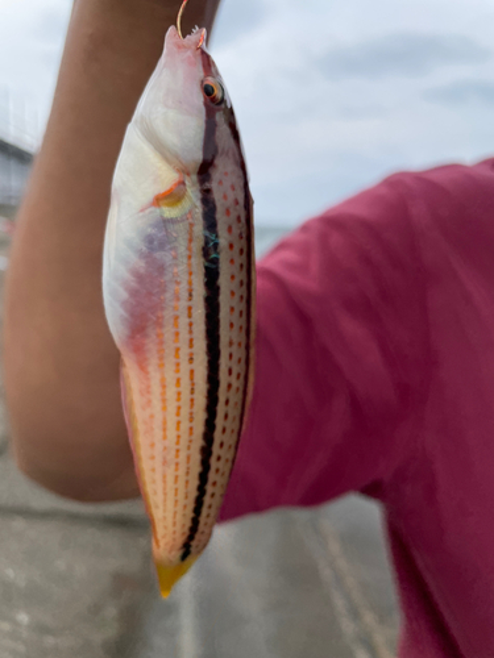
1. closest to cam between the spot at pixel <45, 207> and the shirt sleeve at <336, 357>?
spot at pixel <45, 207>
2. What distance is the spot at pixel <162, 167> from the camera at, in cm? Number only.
20.3
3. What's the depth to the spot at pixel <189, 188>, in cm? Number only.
20.4
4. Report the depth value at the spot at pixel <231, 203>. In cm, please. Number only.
20.3
